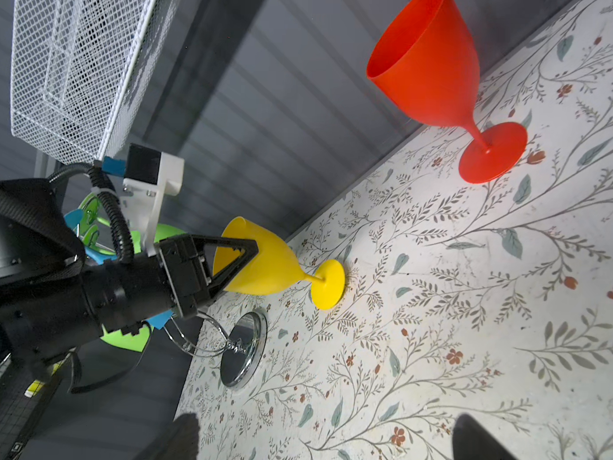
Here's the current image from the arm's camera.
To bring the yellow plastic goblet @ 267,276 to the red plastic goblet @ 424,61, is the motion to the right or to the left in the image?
right
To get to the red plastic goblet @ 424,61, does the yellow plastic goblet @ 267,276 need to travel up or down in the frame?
up
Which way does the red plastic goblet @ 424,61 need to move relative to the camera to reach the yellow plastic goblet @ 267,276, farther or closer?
farther
